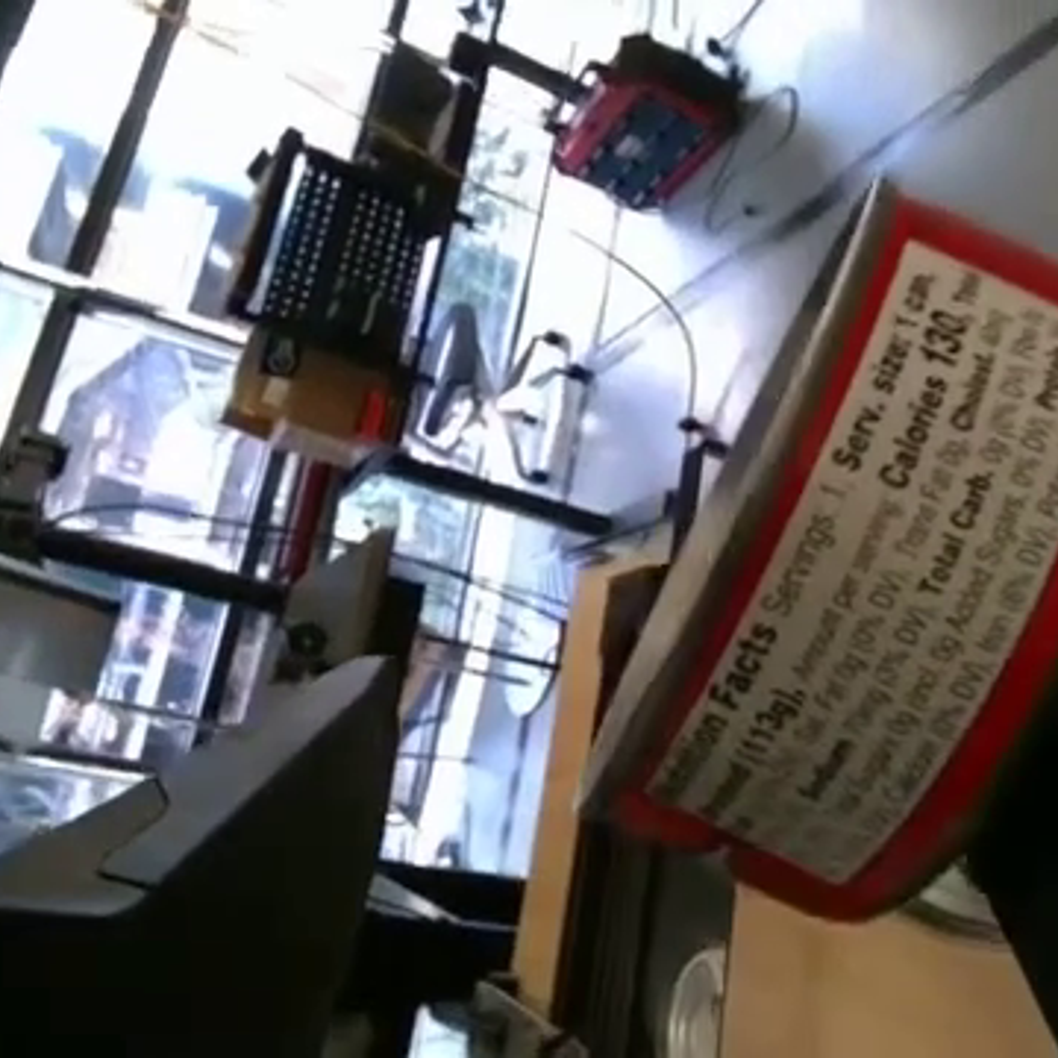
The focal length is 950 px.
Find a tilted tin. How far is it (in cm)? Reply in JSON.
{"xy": [891, 559], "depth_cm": 7.9}
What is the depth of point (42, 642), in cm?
91.8
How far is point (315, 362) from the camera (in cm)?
212.6
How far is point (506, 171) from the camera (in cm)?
328.9
